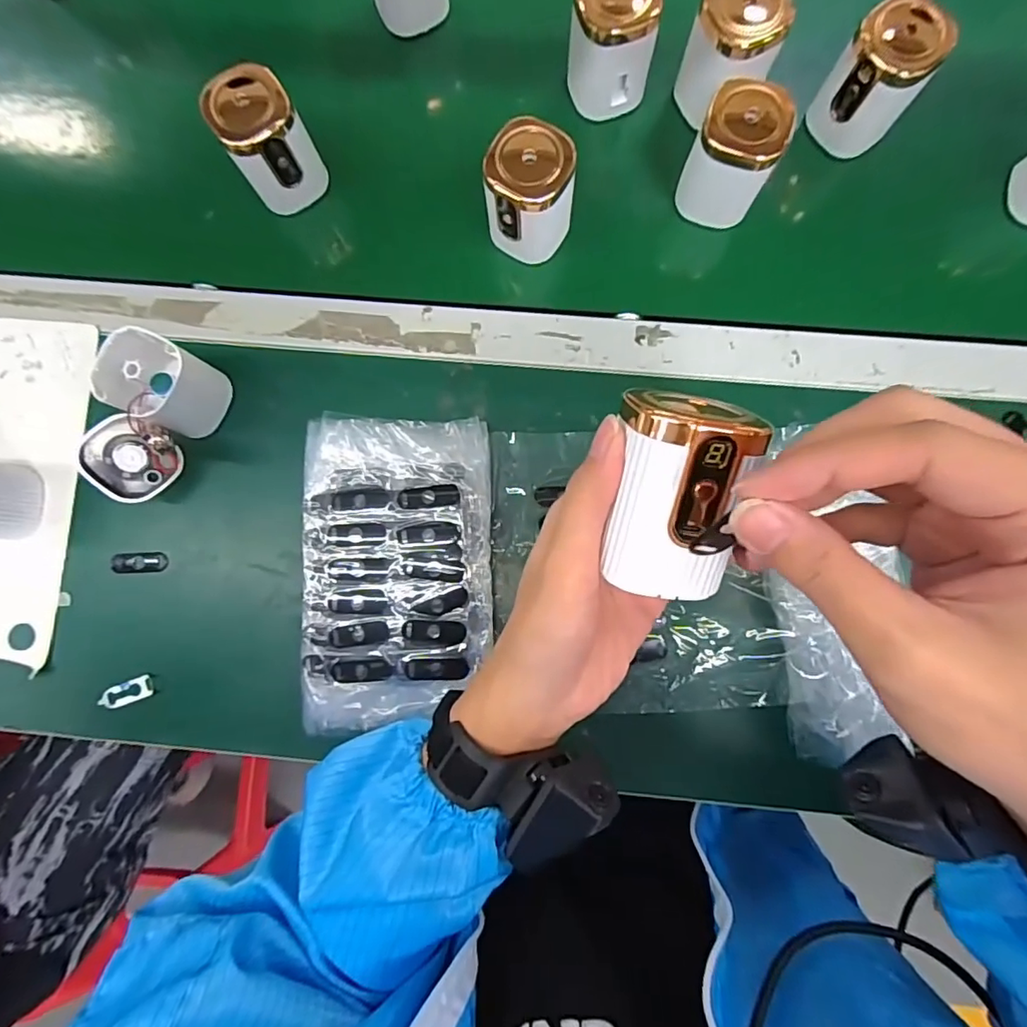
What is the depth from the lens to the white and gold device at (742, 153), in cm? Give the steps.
Edges: (766, 81), (705, 227)
Real size parallel to the image plane ≈ 11.0 cm
Apparent size = √((766 − 705)² + (227 − 81)²) = 158 px
Focal length ≈ 540 px
Distance from the camera = focal length × real size ÷ apparent size = 540 × 11.0 ÷ 158 = 37.6 cm
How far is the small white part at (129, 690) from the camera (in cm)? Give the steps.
Edges: (97, 704), (153, 683)
Real size parallel to the image plane ≈ 4.3 cm
Apparent size = √((153 − 97)² + (704 − 683)²) = 60 px
Distance from the camera = focal length × real size ÷ apparent size = 540 × 4.3 ÷ 60 = 38.7 cm
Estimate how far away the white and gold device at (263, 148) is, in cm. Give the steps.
Edges: (223, 70), (306, 209)
Real size parallel to the image plane ≈ 11.5 cm
Apparent size = √((306 − 223)² + (209 − 70)²) = 162 px
Distance from the camera = focal length × real size ÷ apparent size = 540 × 11.5 ÷ 162 = 38.3 cm
